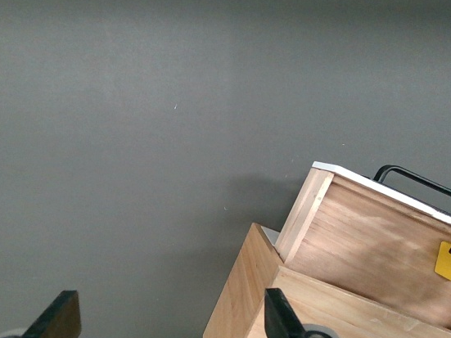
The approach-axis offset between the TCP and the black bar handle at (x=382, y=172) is 26 centimeters.
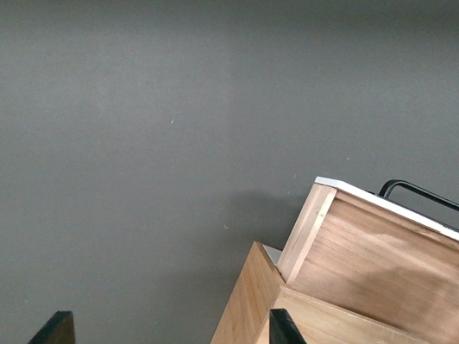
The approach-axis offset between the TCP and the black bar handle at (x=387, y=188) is 26 centimeters.
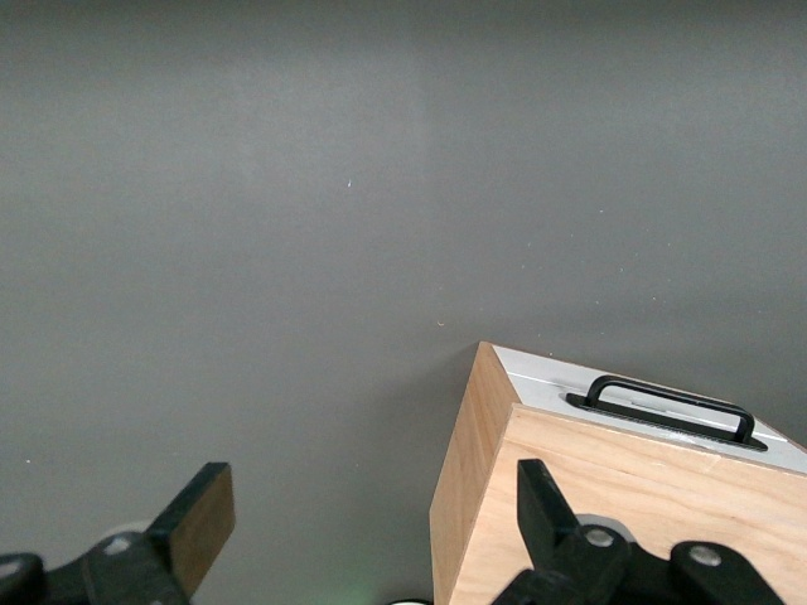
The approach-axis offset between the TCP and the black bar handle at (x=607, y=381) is 30 centimeters.
